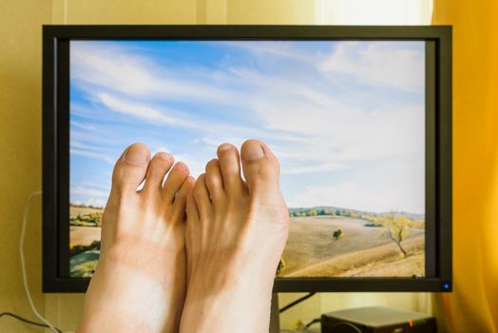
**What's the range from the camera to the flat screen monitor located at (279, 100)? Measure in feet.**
around 4.3 ft

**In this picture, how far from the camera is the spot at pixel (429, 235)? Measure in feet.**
around 4.3 ft

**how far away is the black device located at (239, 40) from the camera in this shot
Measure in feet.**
around 4.3 ft

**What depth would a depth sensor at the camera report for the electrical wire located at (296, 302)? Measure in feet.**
around 4.7 ft

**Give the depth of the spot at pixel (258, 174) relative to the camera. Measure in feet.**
around 4.0 ft

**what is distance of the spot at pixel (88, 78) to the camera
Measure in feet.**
around 4.3 ft

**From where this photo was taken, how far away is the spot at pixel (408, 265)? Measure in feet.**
around 4.3 ft

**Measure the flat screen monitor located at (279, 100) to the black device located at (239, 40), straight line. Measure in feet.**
around 0.3 ft

